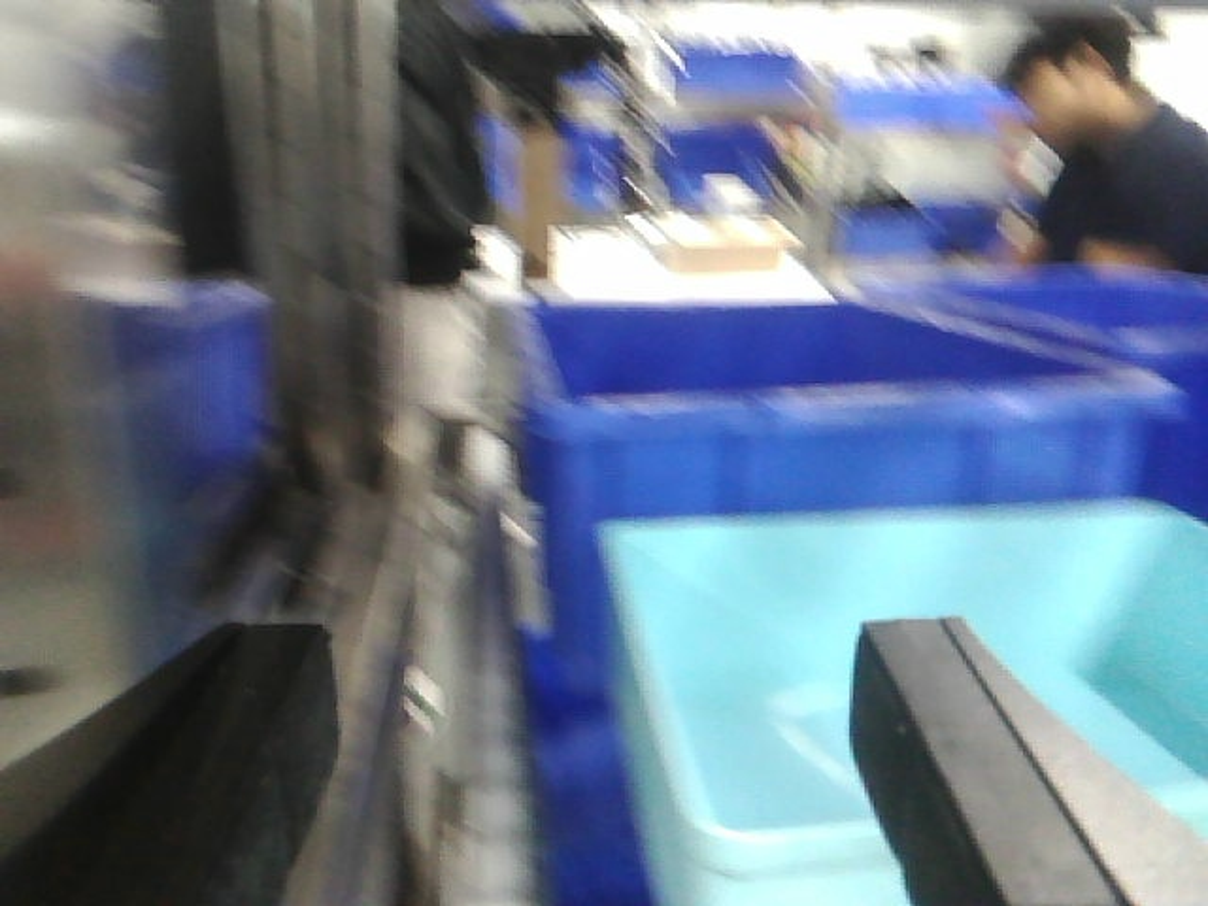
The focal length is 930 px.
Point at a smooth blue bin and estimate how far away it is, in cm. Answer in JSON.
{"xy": [618, 438], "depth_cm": 49.0}
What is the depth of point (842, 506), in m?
0.521
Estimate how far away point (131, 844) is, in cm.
7.9
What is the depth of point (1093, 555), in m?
0.510
